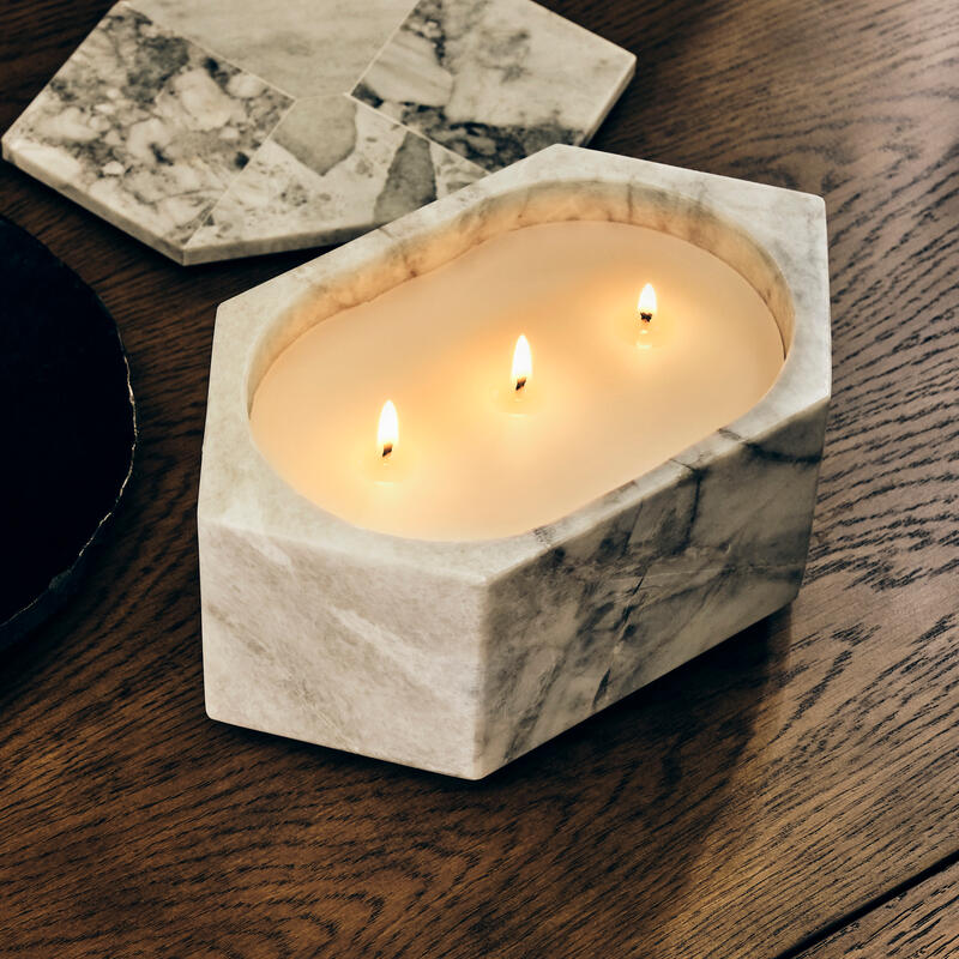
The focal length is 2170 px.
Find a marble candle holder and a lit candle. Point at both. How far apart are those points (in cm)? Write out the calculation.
Marble candle holder: pixel (534, 587), depth ≈ 58.7 cm
Lit candle: pixel (477, 380), depth ≈ 65.8 cm
Gap across the image ≈ 6.1 cm
Depth gap = 65.8 - 58.7 = 7.1 cm
Straight-line distance = √(gap across the image² + depth gap²) = √(6.1² + 7.1²) = 9.4 cm
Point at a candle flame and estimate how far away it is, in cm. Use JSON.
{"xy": [387, 429], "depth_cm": 62.7}
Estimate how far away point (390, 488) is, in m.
0.626
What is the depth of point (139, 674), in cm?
65.5
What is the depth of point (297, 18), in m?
0.839
